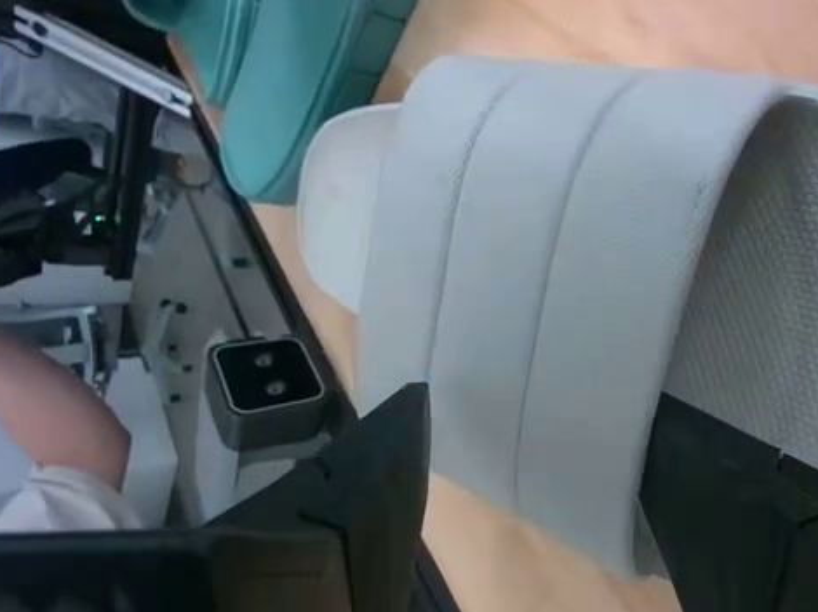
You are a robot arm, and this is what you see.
1. Find the gripper-frame vertical offset from the pointing axis to the grey slide seen at (604,235). I need it in inches.
up by 1.4
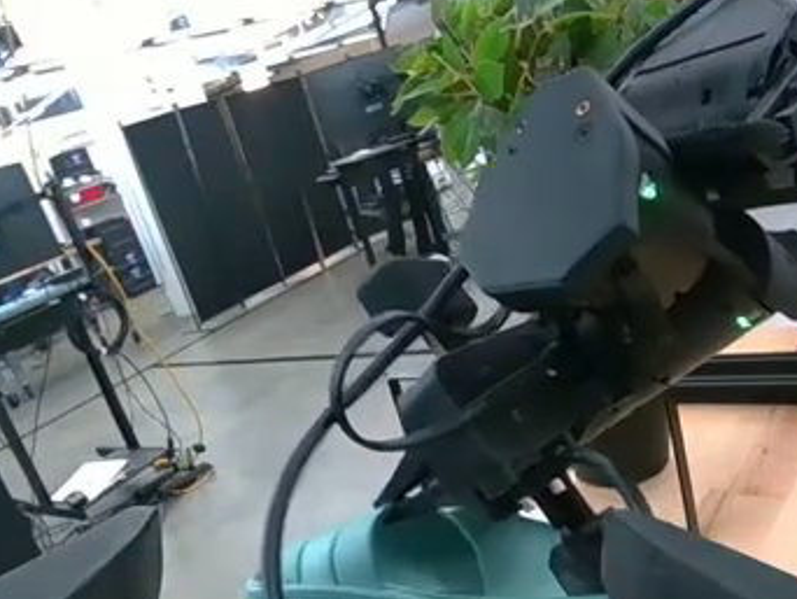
2. Find the gripper-frame vertical offset from the pointing axis to the teal rubber seen at (427,586). I need it in inches.
down by 5.9
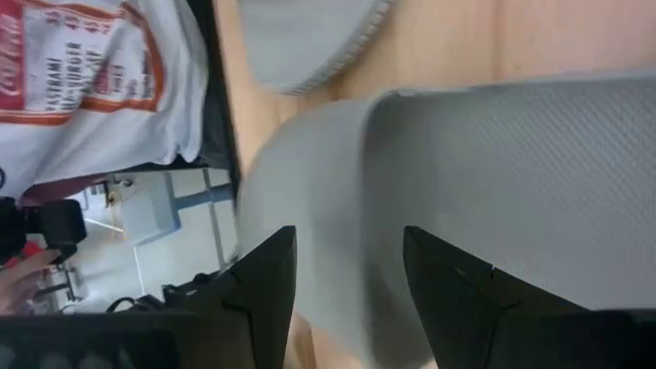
3. Find the gripper-frame vertical offset from the pointing axis to the grey slide seen at (508,165). I need it in inches.
up by 0.7
